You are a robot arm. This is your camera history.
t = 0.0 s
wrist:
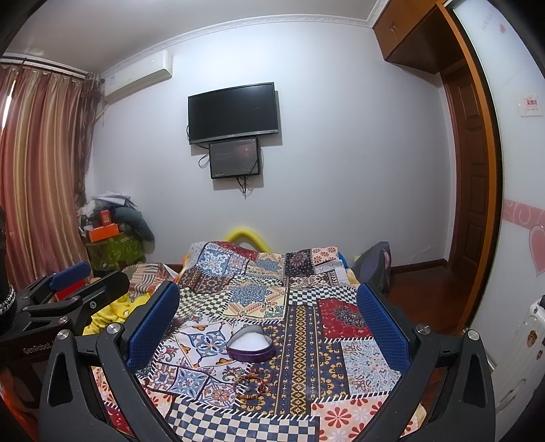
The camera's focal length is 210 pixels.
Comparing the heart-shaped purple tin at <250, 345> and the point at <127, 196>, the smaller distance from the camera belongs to the heart-shaped purple tin at <250, 345>.
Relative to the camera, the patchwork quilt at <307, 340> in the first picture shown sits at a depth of 1.3 feet.
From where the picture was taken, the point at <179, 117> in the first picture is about 5.2 feet away.
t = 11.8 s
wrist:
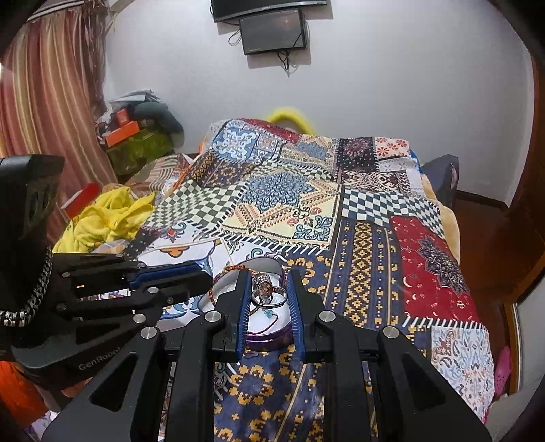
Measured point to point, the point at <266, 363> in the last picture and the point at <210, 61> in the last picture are 5.5 feet apart.
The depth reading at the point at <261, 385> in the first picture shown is 1.0 feet.
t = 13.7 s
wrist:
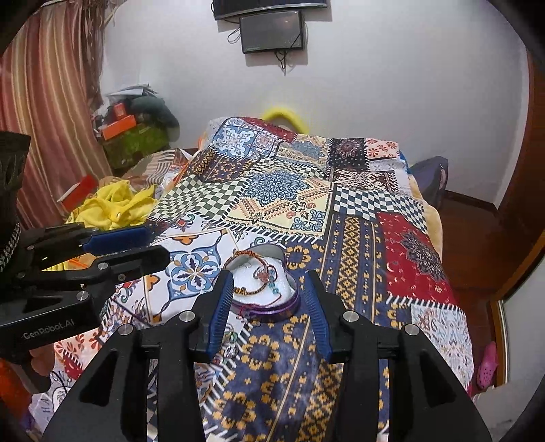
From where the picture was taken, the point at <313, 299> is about 0.3 feet away.
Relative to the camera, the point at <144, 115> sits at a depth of 4.2 feet.
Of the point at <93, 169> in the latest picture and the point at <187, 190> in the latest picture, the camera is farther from the point at <93, 169> in the latest picture.
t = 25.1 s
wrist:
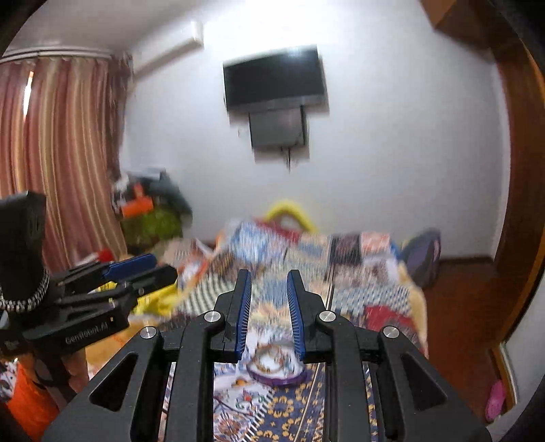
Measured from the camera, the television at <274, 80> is 4.0 feet away.
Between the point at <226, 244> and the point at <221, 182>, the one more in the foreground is the point at <226, 244>.
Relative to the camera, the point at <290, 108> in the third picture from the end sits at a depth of 4.1 feet.
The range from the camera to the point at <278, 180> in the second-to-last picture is 1.4 feet.
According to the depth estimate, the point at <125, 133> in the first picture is 5.4 feet from the camera.
